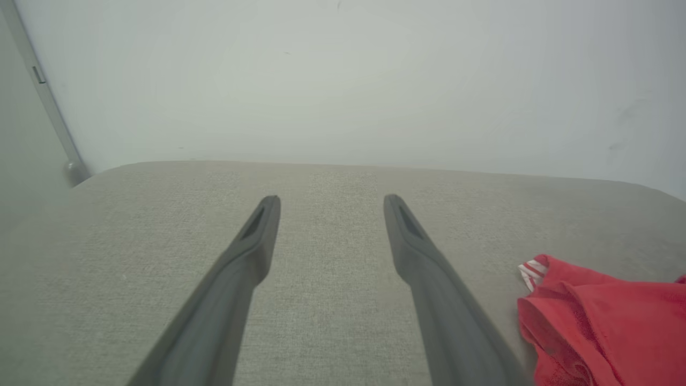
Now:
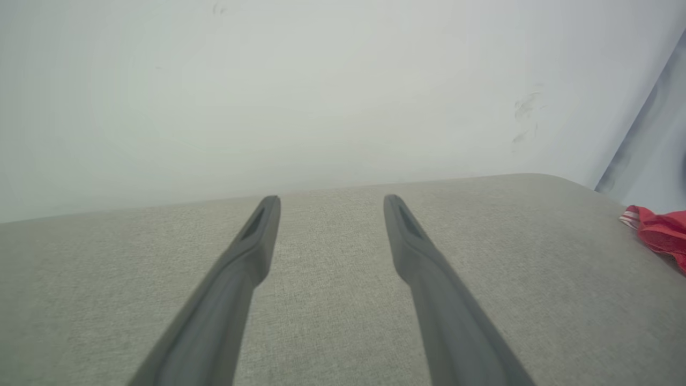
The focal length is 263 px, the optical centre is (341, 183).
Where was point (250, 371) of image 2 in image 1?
[373, 272]
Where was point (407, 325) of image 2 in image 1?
[493, 269]
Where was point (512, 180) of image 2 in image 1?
[605, 182]
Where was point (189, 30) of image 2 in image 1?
[317, 22]
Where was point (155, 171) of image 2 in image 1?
[272, 138]
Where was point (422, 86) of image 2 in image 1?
[519, 81]
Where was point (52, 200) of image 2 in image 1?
[193, 152]
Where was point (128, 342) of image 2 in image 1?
[287, 241]
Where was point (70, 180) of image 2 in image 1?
[209, 138]
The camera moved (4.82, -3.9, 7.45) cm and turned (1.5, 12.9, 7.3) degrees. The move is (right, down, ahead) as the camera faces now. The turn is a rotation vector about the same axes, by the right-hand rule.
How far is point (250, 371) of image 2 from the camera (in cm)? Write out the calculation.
Same point in image 1: (373, 272)
Lens distortion: small
With the camera's turn undone = (373, 272) rotated by (-1.5, -12.9, -7.3) degrees = (325, 278)
Disparity in y = 278 - 371 = -93 px
Pixels from centre = 278 - 183 = 95 px
Depth = (focal length · move down - pixels from centre · move ahead) / disparity = (263 · (-3.9) - 95 · 7.45) / (-93) = (-1025.7 - 707.75) / (-93) = -1733.45 / (-93) = 18.6 cm
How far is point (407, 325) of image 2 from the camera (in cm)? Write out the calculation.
Same point in image 1: (493, 269)
Lens distortion: small
With the camera's turn undone = (493, 269) rotated by (-1.5, -12.9, -7.3) degrees = (432, 253)
Disparity in y = 253 - 325 = -72 px
Pixels from centre = 253 - 183 = 70 px
Depth = (focal length · move down - pixels from centre · move ahead) / disparity = (263 · (-3.9) - 70 · 7.45) / (-72) = (-1025.7 - 521.5) / (-72) = -1547.2 / (-72) = 21.5 cm
